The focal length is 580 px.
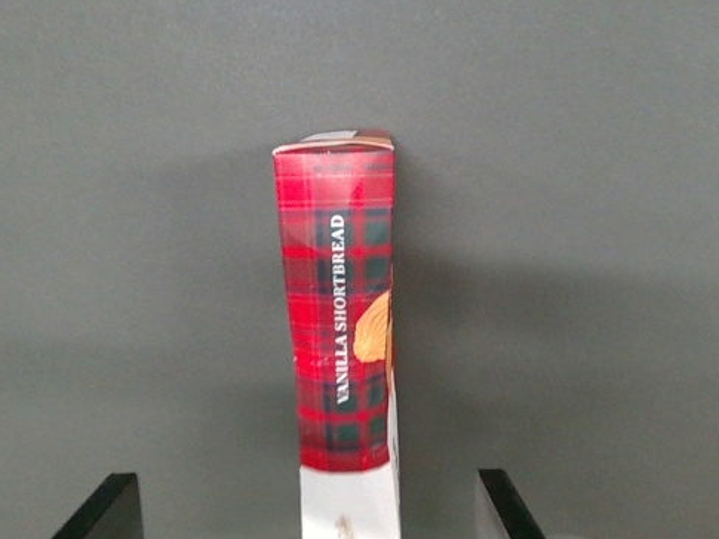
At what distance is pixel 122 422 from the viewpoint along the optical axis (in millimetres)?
331

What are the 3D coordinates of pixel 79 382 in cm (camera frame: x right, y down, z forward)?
(-16.2, 6.6, 32.5)

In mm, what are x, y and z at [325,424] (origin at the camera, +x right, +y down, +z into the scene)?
(-13, 59, 216)

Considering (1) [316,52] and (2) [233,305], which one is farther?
(2) [233,305]

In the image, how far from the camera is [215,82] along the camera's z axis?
28.2cm

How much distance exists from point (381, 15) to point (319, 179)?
124mm

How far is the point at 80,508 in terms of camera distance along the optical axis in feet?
0.407

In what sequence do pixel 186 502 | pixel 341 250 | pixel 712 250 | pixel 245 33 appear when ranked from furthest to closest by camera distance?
pixel 186 502, pixel 712 250, pixel 245 33, pixel 341 250

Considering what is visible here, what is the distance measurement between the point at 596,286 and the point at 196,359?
22.2cm

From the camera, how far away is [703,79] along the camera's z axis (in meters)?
0.281

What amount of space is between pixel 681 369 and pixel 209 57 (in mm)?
300

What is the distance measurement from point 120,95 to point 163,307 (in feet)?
0.365

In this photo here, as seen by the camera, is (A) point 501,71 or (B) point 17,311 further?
(B) point 17,311

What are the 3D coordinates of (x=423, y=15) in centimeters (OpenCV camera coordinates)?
(3.0, -11.9, 27.4)

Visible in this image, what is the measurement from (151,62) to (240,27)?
0.047 m

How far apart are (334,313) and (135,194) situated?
0.152 metres

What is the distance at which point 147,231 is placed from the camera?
30.2 centimetres

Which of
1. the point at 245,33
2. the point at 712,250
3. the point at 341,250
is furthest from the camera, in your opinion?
the point at 712,250

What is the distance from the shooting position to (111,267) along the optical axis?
30.7cm

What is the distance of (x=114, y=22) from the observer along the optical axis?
0.275 m

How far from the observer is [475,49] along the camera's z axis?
0.912 ft

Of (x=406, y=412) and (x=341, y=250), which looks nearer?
(x=341, y=250)

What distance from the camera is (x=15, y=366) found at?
1.057 feet
